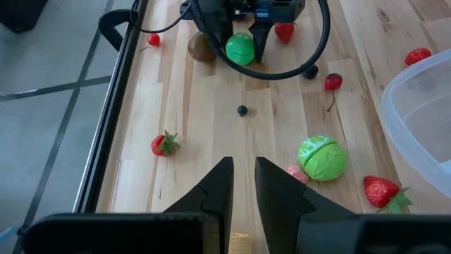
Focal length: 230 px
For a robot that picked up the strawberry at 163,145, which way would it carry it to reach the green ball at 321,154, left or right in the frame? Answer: right
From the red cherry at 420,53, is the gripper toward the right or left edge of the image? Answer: left
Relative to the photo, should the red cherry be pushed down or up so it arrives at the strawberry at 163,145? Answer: down
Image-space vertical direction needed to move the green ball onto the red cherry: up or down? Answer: up
